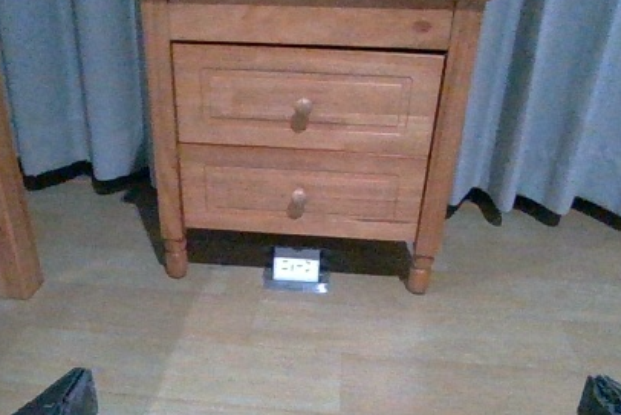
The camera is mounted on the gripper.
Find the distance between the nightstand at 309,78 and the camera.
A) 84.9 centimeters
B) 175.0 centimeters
A

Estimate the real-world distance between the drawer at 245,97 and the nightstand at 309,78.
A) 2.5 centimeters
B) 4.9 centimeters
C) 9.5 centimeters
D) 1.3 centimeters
C

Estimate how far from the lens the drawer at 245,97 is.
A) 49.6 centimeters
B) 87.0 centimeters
B

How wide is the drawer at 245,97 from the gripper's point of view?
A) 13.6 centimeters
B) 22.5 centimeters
A

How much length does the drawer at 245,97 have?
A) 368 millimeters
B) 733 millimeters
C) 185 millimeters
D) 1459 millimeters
A

